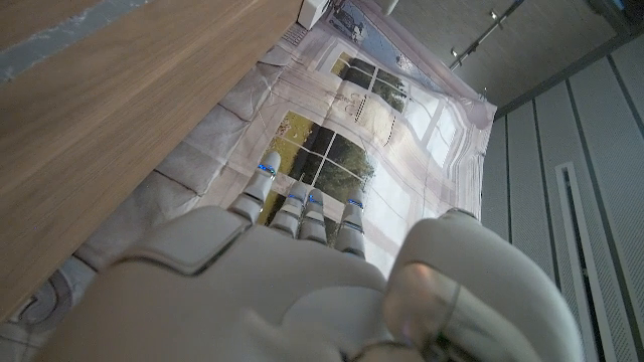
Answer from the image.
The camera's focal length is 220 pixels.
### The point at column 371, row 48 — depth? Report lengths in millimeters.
That's 810 mm.

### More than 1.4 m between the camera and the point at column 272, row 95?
No.

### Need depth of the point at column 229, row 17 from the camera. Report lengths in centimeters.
Maybe 37.1 cm.

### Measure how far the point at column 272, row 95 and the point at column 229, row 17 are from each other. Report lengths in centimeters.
18.8 cm

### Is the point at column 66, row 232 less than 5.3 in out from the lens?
No.

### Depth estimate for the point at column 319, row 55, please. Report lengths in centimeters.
Its depth is about 66.9 cm.

